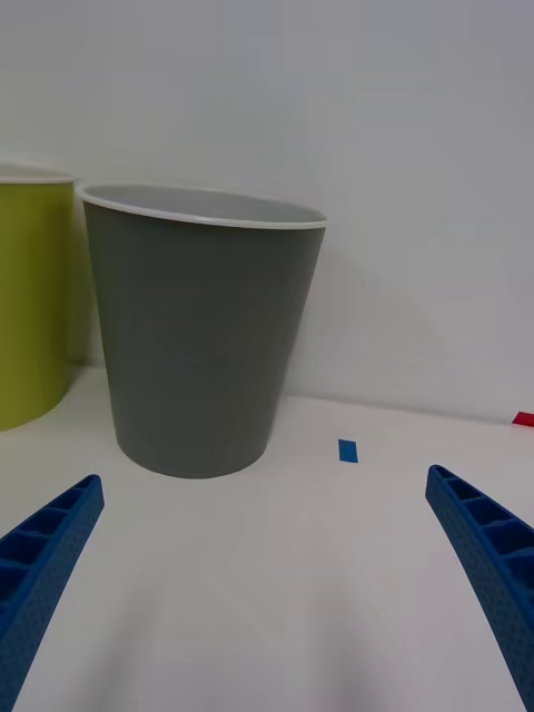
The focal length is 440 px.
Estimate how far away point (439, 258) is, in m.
0.478
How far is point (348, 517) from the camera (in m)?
0.370
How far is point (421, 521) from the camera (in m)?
0.377
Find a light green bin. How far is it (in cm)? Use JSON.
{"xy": [36, 216], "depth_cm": 35.0}
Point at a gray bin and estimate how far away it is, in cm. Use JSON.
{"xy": [199, 323], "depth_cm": 31.4}
